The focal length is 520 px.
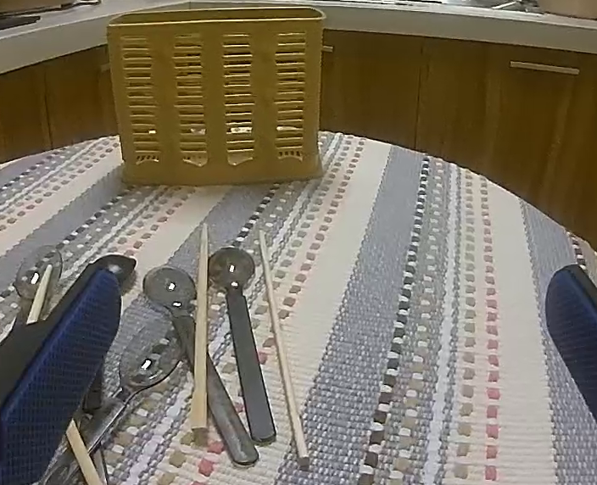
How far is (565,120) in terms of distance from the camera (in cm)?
94.1

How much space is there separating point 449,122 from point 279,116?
26.60 inches

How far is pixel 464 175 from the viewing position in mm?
479

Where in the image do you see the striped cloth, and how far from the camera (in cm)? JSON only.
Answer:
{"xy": [426, 343], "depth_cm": 29.6}

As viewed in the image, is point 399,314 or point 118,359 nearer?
point 118,359

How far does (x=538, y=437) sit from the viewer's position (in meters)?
0.23

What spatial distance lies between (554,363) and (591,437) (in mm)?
58

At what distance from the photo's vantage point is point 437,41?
37.00 inches

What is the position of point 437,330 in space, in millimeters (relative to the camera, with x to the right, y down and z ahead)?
(82, 55, 305)

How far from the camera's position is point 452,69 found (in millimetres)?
959

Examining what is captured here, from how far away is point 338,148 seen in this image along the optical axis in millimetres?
535

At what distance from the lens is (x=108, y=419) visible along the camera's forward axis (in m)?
0.25

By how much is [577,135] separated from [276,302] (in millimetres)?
884

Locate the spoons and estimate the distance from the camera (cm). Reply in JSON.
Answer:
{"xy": [241, 343], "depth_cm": 29.4}

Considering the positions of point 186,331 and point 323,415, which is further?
point 186,331

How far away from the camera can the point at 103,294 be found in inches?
4.25

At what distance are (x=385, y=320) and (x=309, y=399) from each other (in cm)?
7.8

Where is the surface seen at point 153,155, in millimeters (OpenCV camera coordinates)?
(-132, -74, 454)
